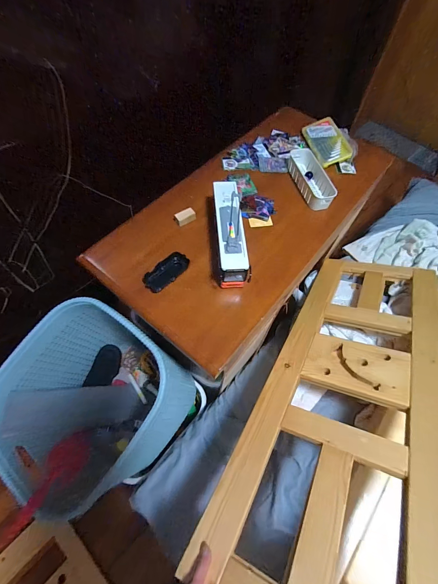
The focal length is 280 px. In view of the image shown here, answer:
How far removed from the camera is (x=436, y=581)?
37.8 cm

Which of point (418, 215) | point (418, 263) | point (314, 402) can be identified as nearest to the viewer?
point (314, 402)

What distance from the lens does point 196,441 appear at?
2.560 feet

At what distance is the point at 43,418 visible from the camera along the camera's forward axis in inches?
29.29

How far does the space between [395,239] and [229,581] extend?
115.2 cm

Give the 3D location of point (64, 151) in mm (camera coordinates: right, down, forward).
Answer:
(-411, -374, 762)

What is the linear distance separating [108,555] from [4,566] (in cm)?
31.5

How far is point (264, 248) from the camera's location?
720 mm

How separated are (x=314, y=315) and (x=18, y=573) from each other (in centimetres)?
121.1

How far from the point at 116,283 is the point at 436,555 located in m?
0.722

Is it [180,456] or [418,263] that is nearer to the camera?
[180,456]

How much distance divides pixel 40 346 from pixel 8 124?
0.528 m

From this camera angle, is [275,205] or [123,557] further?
[123,557]

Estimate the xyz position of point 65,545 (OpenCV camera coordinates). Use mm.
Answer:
(-494, 817, 910)

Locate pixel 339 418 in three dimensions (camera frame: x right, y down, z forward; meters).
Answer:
(0.349, 0.365, 0.806)

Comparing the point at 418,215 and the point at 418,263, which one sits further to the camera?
the point at 418,215

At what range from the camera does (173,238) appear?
28.22 inches

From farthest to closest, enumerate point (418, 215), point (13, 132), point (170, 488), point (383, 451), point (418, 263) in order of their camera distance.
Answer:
point (418, 215) > point (418, 263) > point (170, 488) > point (13, 132) > point (383, 451)

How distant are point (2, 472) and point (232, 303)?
0.609m

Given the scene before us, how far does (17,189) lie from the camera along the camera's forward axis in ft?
2.393

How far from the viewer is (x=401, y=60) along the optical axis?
1701 mm

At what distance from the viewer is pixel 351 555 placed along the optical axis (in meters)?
0.611

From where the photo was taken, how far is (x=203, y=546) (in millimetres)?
452
